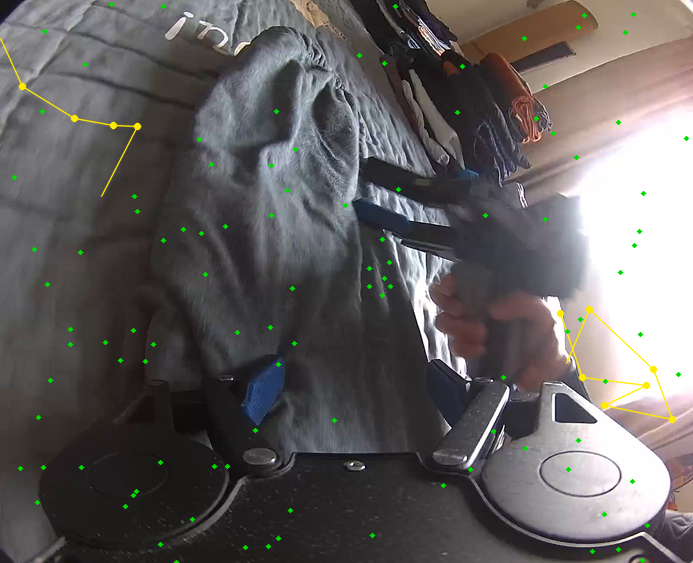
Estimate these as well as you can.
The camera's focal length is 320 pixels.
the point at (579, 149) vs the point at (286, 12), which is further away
the point at (579, 149)
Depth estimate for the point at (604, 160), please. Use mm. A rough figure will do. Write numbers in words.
one thousand ninety-five millimetres
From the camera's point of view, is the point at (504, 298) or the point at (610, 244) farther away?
the point at (610, 244)
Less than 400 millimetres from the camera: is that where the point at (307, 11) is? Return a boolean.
false
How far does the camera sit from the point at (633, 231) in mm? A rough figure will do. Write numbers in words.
one thousand one hundred twenty-nine millimetres
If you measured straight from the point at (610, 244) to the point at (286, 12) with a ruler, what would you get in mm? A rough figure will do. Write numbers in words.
one thousand five hundred seventy-five millimetres
